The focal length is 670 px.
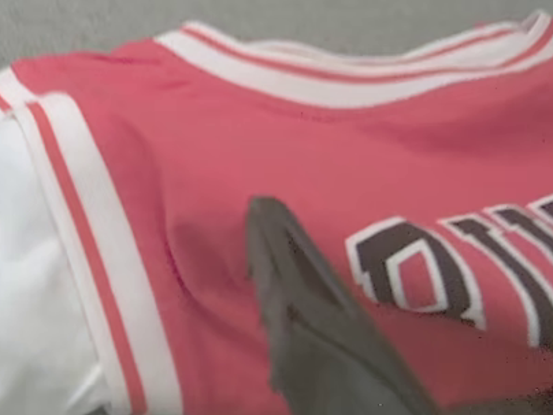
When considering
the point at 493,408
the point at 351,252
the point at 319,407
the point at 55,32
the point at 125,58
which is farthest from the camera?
the point at 55,32

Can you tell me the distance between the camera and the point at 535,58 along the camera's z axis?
0.268 meters

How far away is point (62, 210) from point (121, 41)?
4.77 inches

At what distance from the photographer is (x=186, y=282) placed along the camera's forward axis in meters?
0.169

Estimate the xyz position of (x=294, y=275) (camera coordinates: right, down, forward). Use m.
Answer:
(0.002, 0.009, 0.090)

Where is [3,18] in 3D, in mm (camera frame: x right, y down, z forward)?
(-115, -81, 266)

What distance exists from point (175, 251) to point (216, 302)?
0.64 inches

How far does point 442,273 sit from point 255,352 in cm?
4.8

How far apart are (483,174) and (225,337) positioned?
9.0 centimetres

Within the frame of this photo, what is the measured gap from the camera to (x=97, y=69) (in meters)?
0.231

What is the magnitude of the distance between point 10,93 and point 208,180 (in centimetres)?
10.0

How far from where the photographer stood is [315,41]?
0.948ft

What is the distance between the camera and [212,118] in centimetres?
20.8

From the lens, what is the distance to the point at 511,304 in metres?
0.160

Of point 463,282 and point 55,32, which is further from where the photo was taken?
point 55,32

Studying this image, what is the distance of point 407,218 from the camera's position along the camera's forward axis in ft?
0.571

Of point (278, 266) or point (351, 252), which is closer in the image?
point (278, 266)

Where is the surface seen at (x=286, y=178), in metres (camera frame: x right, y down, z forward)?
(0.002, -0.008, 0.177)

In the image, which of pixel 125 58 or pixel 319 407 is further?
pixel 125 58

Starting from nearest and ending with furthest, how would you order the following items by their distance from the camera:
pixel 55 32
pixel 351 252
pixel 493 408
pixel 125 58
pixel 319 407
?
pixel 319 407
pixel 351 252
pixel 493 408
pixel 125 58
pixel 55 32

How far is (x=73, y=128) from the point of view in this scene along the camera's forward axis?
0.575 feet

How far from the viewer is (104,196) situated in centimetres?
17.0
